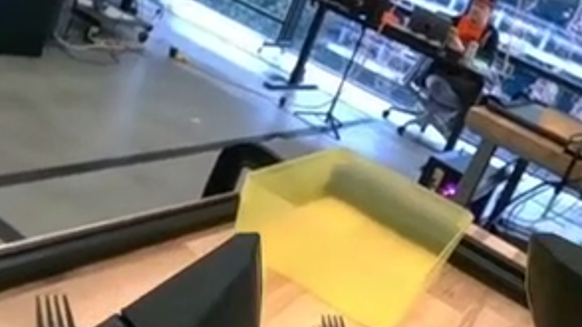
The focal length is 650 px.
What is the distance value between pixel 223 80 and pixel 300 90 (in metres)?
0.69

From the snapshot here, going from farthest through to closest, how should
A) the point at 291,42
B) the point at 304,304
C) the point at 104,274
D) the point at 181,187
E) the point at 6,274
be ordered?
the point at 291,42, the point at 181,187, the point at 304,304, the point at 104,274, the point at 6,274

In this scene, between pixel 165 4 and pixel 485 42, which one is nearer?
pixel 485 42

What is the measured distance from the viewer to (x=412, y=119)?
15.820 feet

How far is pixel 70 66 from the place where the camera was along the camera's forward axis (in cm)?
348.3

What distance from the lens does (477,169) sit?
2.06 meters

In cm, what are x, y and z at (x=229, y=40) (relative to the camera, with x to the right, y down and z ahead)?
(-49.3, -101.0, 530.1)

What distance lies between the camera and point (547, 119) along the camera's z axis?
89.09 inches

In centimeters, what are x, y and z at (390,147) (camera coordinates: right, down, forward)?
(67.1, -10.8, 427.7)

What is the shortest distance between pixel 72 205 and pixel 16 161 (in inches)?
12.37

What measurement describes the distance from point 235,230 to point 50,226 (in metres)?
1.62

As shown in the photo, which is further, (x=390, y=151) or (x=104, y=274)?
(x=390, y=151)

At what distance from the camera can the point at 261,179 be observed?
0.61 meters

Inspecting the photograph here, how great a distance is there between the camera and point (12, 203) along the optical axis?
2.10 meters

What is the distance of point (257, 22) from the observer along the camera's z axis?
5.28 m

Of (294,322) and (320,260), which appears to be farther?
(320,260)

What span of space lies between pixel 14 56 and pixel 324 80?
2351 millimetres

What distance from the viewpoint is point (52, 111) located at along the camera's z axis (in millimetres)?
2858

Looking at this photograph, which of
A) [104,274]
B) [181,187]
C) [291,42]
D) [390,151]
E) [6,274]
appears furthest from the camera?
[291,42]

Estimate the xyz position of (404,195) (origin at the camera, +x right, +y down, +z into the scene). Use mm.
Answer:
(140, 39, 782)

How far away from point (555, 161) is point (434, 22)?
244.1 centimetres

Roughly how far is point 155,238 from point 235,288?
0.47 meters

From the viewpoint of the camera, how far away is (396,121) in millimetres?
4862
